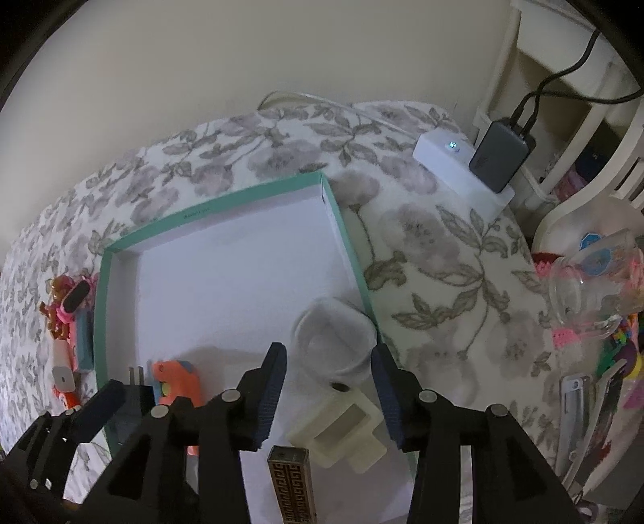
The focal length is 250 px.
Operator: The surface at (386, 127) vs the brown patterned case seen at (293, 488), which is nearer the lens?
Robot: the brown patterned case seen at (293, 488)
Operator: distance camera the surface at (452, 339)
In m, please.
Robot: Looks like 0.170 m.
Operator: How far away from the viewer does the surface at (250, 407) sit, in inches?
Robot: It's about 2.9 in away.
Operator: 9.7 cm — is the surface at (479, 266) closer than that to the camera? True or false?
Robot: false
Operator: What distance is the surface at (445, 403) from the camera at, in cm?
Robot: Looks like 7.1 cm.
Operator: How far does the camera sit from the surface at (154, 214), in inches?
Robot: Maybe 8.6 in.
